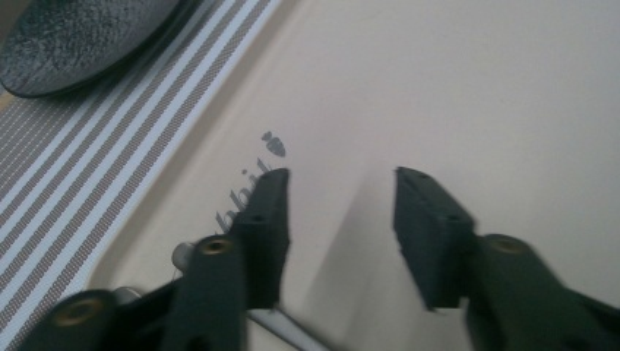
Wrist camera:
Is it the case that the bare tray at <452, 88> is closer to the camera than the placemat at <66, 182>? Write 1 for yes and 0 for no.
1
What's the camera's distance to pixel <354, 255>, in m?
0.131 meters.
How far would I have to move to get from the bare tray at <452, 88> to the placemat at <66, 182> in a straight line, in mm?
247 millimeters.
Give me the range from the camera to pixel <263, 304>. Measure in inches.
3.1 inches.
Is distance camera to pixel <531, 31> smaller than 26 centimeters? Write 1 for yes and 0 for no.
1
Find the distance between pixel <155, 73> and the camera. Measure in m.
0.236 meters.
